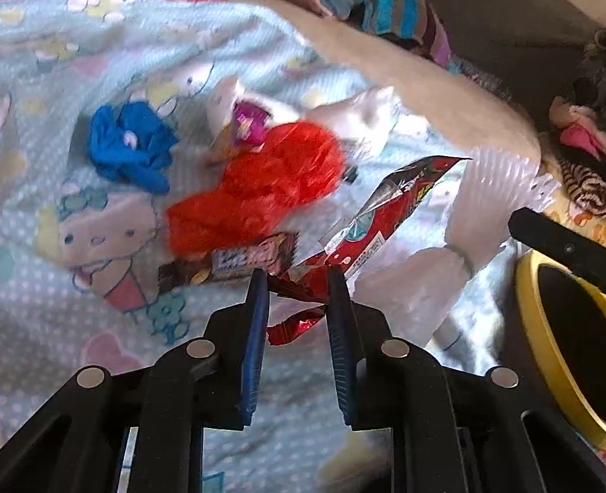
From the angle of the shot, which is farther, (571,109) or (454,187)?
(571,109)

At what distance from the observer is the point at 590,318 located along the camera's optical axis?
1.266 feet

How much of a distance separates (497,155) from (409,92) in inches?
22.30

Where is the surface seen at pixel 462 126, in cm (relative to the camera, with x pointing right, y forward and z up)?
(33.4, 66.5, 24.0)

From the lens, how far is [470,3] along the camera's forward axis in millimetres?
1241

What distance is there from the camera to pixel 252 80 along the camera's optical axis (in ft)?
1.202

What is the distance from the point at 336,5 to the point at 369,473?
1.142 m

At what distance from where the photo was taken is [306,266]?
126 mm

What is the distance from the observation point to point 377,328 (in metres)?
0.092

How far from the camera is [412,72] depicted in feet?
2.712

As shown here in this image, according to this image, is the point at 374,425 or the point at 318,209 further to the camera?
the point at 318,209

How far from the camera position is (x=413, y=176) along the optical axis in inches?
5.25

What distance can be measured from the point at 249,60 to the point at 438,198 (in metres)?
0.271

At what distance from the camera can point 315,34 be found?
29.63 inches

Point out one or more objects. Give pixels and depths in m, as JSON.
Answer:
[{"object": "red bag", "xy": [267, 186], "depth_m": 0.215}, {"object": "red snack wrapper", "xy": [378, 214], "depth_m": 0.132}, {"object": "chocolate bar wrapper", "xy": [229, 265], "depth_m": 0.175}]

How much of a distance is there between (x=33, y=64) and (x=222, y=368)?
32.4 cm

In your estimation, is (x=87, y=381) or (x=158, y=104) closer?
(x=87, y=381)

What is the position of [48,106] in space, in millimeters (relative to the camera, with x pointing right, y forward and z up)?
(-174, 187, 89)
